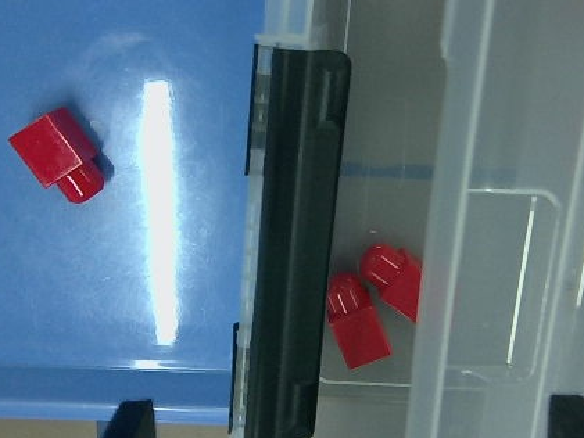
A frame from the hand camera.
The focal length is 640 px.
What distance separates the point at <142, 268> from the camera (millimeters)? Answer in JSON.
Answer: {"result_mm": 442}
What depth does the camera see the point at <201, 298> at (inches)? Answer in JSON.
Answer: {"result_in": 17.7}
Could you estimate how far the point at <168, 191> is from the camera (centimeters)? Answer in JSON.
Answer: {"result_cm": 42.6}
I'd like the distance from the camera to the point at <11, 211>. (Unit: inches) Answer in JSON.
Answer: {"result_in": 16.8}
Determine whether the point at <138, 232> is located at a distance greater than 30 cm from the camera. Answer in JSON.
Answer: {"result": true}
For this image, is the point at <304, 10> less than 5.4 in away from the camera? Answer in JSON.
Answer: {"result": false}
